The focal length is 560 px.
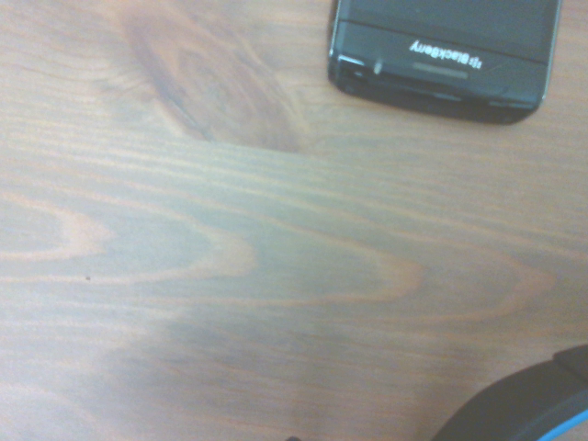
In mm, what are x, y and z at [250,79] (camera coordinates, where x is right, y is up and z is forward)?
(-12, 37, 153)

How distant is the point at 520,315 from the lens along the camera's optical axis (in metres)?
0.158

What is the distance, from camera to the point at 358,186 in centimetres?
15.5

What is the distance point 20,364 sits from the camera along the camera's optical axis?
14.6 centimetres

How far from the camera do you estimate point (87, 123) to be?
0.491 feet

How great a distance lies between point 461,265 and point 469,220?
1.3cm

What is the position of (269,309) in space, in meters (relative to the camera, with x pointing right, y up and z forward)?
(-0.007, -0.026, 0.152)

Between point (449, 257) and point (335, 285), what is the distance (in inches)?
1.30

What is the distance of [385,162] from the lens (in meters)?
0.156

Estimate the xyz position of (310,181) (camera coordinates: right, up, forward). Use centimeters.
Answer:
(0.4, 1.0, 15.4)

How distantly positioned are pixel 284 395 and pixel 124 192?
2.74 inches

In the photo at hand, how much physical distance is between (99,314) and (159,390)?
0.026m

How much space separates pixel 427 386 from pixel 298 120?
3.22 inches

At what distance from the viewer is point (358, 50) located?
144 millimetres

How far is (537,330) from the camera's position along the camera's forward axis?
6.23 inches

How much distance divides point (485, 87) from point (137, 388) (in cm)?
12.1

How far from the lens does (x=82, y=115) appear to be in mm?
150

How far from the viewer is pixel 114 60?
0.151 m
